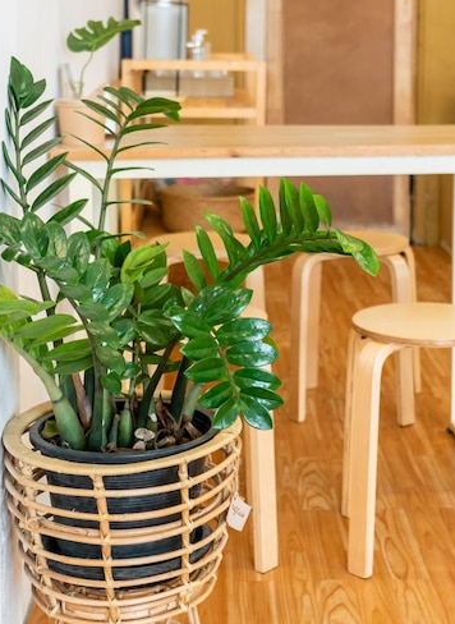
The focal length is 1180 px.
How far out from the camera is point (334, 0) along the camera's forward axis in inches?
229

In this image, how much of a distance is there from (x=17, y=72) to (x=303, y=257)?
5.70ft

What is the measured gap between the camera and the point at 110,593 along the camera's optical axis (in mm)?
1515

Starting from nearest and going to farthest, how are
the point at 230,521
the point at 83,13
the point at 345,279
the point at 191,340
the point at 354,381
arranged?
the point at 191,340 < the point at 230,521 < the point at 354,381 < the point at 83,13 < the point at 345,279

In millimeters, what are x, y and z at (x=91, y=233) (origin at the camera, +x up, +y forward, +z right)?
(108, 1626, -188)

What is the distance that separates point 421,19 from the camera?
19.2ft

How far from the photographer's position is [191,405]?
5.50 ft

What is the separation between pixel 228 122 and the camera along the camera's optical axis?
5870 millimetres

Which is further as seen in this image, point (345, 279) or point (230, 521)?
point (345, 279)

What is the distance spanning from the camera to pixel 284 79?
231 inches

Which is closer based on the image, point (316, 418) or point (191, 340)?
point (191, 340)

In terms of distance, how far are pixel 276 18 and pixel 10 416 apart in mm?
4425

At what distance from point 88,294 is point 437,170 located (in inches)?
49.5

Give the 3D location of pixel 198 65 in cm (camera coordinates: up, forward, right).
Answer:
(78, 374, -9)

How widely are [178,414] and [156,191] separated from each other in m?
2.86

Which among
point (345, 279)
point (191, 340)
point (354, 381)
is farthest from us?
point (345, 279)

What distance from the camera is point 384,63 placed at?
5.88 metres

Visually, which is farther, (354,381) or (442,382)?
(442,382)

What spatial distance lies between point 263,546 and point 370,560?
0.21 m

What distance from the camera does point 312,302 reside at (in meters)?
3.48

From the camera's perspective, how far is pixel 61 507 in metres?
1.57

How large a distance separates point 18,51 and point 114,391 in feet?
2.20

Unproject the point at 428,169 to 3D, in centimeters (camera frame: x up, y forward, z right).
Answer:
(30, 251, 43)
